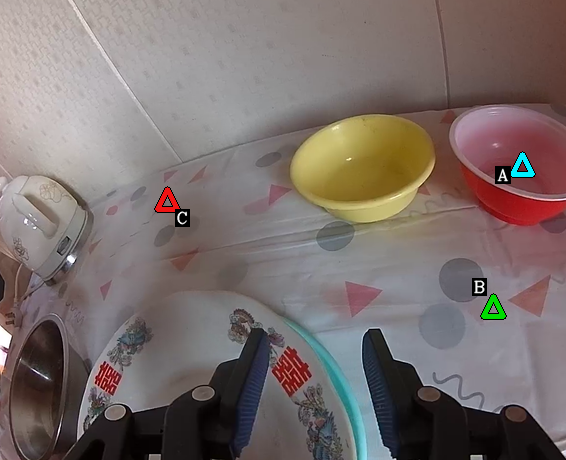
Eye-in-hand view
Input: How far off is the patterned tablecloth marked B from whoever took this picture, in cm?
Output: 15.1 centimeters.
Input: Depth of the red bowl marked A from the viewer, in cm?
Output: 19.9 centimeters.
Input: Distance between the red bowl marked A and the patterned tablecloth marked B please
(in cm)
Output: 14.1 centimeters.
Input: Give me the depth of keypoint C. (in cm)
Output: 38.2 centimeters.
